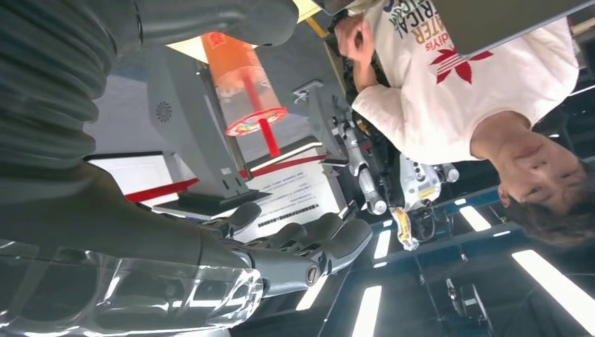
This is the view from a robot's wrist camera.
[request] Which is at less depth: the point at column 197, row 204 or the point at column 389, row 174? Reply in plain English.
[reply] In this photo, of the point at column 197, row 204 and the point at column 389, row 174, the one closer to the camera is the point at column 197, row 204.
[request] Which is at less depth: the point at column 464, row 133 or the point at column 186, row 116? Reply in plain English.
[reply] In this photo, of the point at column 464, row 133 and the point at column 186, row 116, the one closer to the camera is the point at column 464, row 133.
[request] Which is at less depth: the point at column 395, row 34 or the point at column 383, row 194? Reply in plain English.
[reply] In this photo, of the point at column 395, row 34 and the point at column 383, row 194, the one closer to the camera is the point at column 395, row 34.
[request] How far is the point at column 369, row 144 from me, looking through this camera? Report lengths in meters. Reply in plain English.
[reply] The point at column 369, row 144 has a depth from the camera of 2.01 m.
